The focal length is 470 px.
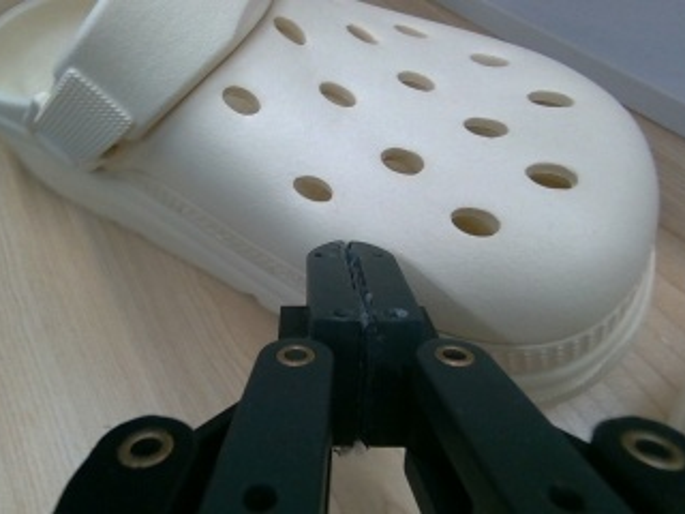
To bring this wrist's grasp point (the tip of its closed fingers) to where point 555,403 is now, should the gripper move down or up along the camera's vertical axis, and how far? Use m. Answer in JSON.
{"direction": "down", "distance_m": 0.031}

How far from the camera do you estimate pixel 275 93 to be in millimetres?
137

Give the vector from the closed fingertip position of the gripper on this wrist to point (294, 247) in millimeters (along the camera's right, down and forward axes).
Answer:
(-13, -9, 7)

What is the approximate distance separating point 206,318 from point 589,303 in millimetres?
122

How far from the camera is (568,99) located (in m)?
0.15

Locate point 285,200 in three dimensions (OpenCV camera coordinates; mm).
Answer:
(-15, -14, 117)

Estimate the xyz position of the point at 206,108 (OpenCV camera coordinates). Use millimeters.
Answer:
(-39, -43, 130)

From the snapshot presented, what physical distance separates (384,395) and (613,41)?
0.19 metres

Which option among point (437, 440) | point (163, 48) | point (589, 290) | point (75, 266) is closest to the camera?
point (437, 440)

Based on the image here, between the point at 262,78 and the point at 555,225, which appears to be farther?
the point at 262,78

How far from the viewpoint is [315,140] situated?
0.13 metres

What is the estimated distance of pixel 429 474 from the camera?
0.07 metres

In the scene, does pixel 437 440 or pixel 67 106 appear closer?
pixel 437 440

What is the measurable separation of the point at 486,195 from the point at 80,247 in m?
0.17

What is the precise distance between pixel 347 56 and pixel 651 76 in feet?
0.38

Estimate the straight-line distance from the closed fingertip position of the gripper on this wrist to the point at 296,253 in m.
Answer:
0.02

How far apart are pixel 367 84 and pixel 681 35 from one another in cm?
13.4

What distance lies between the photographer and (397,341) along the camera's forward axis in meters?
0.08

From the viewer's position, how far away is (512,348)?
0.10m

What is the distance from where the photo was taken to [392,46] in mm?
168

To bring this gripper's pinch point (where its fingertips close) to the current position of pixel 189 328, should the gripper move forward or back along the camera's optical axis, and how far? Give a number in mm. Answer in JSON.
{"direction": "forward", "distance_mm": 53}

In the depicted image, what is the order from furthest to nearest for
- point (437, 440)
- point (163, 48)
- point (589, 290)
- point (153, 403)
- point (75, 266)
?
point (75, 266), point (153, 403), point (163, 48), point (589, 290), point (437, 440)

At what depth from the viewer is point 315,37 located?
159mm

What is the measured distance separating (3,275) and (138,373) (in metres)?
0.09

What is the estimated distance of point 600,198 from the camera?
0.11 metres

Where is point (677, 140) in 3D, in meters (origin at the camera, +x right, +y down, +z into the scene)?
(0.122, -0.043, 0.177)

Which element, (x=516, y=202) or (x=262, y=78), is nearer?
(x=516, y=202)
